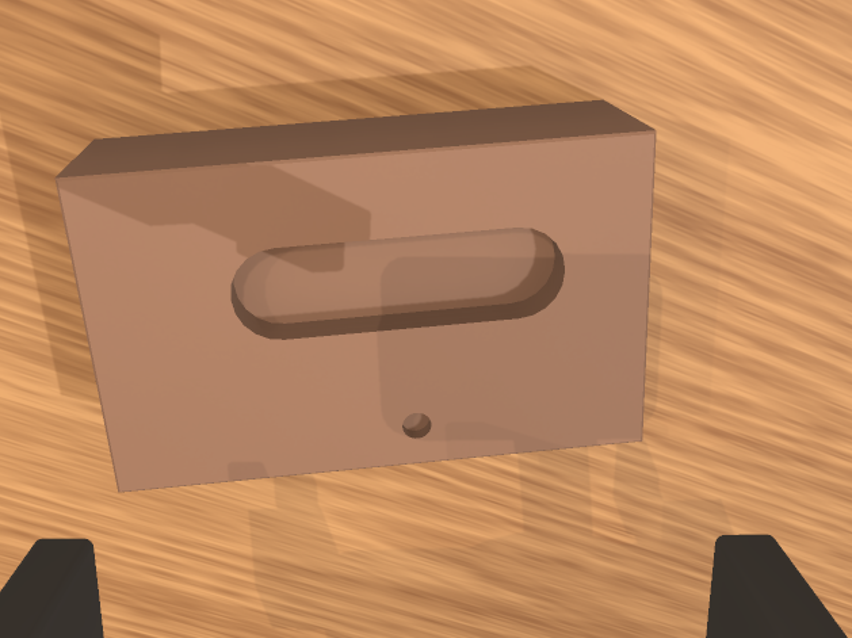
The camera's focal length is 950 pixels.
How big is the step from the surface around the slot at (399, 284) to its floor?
Approximately 0.8 centimeters

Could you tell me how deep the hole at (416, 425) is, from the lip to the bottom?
Approximately 0.3 centimeters

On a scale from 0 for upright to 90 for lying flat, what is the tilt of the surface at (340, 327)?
Approximately 0 degrees

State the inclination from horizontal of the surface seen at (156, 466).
Approximately 0 degrees

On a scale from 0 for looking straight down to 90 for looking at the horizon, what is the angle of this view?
Approximately 24 degrees

